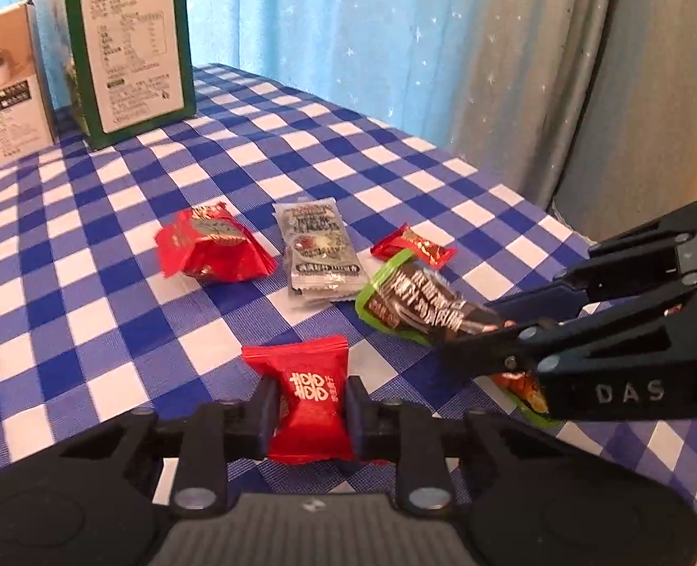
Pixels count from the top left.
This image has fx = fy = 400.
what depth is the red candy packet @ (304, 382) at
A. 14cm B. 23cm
A

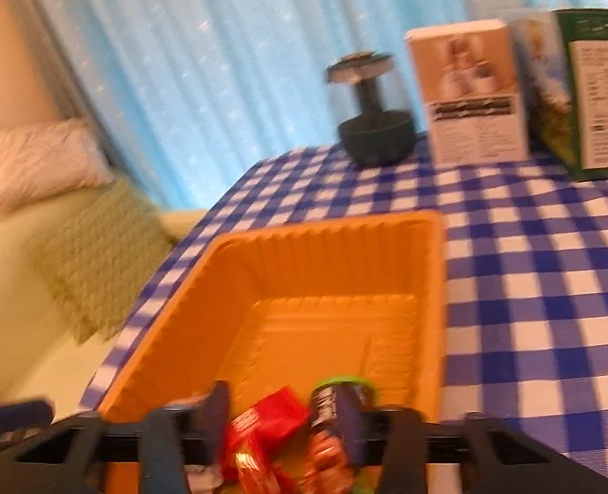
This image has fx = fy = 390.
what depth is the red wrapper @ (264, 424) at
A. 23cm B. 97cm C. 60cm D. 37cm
A

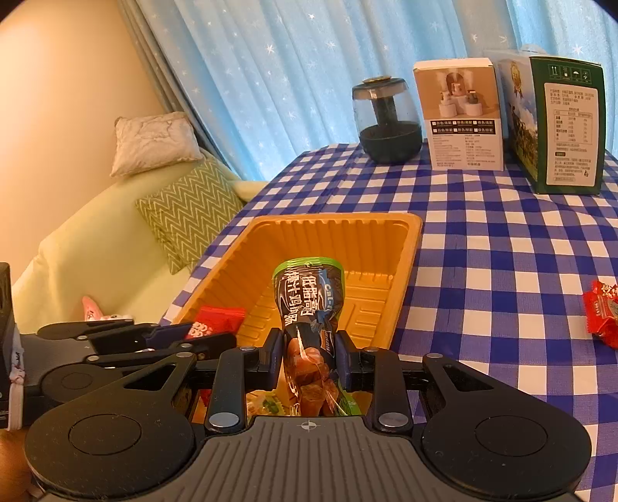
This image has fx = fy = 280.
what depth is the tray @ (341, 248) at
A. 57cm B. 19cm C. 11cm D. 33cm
D

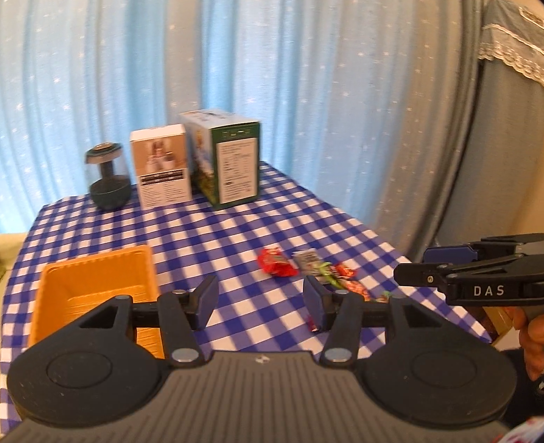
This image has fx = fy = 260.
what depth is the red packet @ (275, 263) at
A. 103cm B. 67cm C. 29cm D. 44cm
D

